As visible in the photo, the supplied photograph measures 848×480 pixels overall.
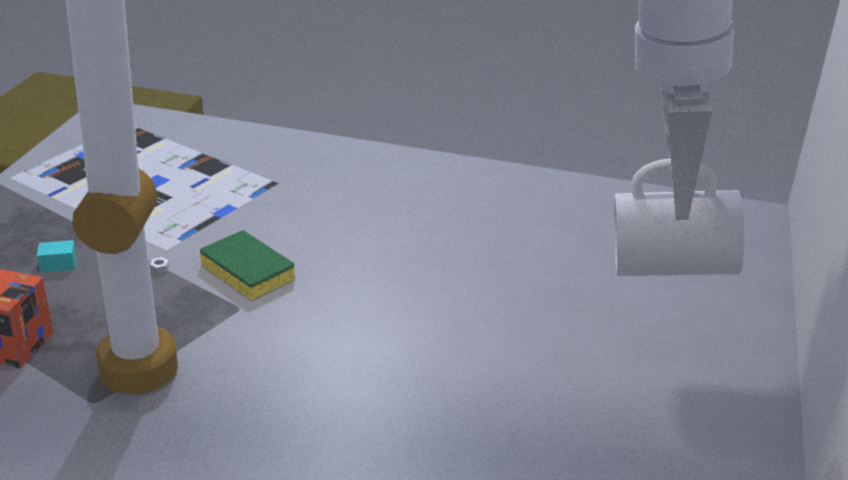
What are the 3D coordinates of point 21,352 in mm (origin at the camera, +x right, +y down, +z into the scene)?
(-417, 117, 1092)

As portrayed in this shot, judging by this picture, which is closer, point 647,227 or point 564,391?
point 647,227

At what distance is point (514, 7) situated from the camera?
4.746 metres

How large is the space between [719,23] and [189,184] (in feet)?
2.715

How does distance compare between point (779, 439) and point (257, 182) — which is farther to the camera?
point (257, 182)

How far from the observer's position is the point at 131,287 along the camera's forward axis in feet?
3.334

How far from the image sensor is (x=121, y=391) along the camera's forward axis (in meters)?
1.063

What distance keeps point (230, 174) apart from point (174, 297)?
0.960ft

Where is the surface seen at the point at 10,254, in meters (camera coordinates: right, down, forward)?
(-0.500, 0.018, 1.273)

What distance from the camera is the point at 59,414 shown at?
104.1cm

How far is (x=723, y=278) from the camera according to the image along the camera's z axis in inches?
50.56

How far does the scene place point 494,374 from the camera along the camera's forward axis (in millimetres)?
1116

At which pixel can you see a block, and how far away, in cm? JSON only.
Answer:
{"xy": [56, 256], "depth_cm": 123.6}

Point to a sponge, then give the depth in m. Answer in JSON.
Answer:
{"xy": [247, 264], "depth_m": 1.230}

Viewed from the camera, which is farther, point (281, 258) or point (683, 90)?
point (281, 258)

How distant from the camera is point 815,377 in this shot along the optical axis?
3.409 feet

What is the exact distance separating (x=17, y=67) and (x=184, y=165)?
2859mm

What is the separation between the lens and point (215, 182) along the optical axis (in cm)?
143.7

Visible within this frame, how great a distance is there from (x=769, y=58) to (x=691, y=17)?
3788 millimetres
